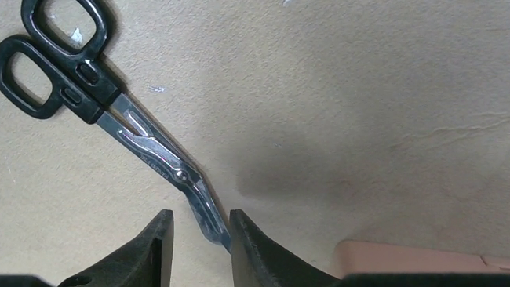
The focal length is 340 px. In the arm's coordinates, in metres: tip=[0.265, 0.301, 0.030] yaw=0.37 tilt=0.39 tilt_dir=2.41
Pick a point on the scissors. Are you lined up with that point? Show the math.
Scissors: pixel (89, 91)
Going straight down, the gripper lands at: (207, 195)
Error right in the image ≈ -0.048 m
Error up in the image ≈ 0.050 m
Image right, in the arm's axes = (cos(yaw), sin(yaw)) = (cos(0.37), sin(0.37)) = (0.932, 0.362)
Image up, in the arm's axes = (-sin(yaw), cos(yaw)) = (-0.362, 0.932)
Move = error right · image right + error up · image up = -0.048 · (0.932, 0.362) + 0.050 · (-0.362, 0.932) = (-0.063, 0.029) m
Goal = tip + move = (0.265, 0.301) + (-0.063, 0.029) = (0.202, 0.330) m
Length of the move = √((-0.063)² + 0.029²) = 0.069 m
Lined up (within 0.02 m)? 0.069 ≥ 0.02, so no
